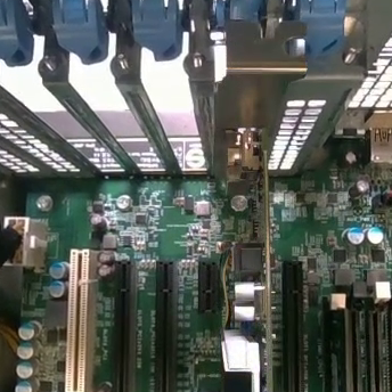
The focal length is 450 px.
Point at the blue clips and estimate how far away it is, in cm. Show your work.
Pixel: (162, 8)
Opposite edges: (132, 16), (179, 12)
Apparent span = √((179 - 132)² + (16 - 12)²) = 47 px
Physical span ≈ 1.1 cm
Distance from the camera = focal length × physical span / apparent span = 450 × 1.1 / 47 = 10.5 cm
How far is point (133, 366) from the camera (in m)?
0.219
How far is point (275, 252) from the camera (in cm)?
22.4
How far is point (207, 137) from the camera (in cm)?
17.2
